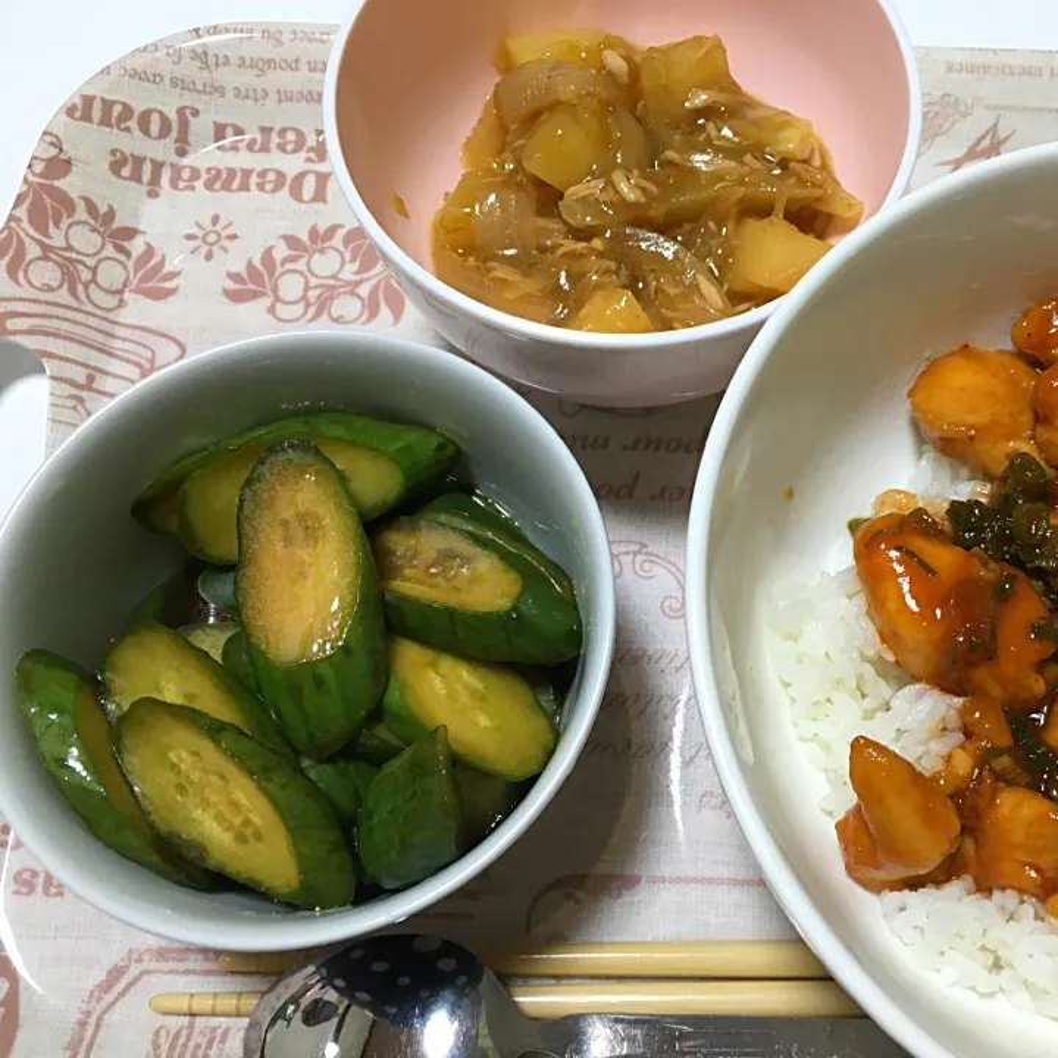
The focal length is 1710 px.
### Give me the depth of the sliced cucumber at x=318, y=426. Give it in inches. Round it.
approximately 14 in

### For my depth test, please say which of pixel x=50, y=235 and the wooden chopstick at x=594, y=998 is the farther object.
pixel x=50, y=235

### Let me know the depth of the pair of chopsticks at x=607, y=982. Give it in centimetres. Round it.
approximately 37 cm

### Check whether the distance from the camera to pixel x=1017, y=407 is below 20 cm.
no

